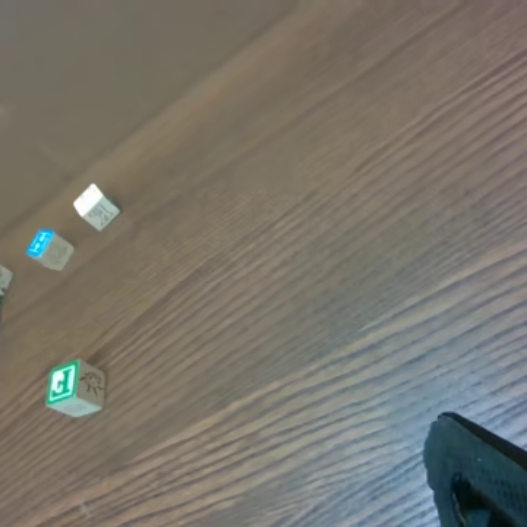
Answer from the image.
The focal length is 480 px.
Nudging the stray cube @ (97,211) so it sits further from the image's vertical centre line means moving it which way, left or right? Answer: left
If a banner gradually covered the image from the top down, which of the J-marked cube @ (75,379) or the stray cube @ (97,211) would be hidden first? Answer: the stray cube
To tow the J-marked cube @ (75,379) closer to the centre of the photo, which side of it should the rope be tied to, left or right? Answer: right
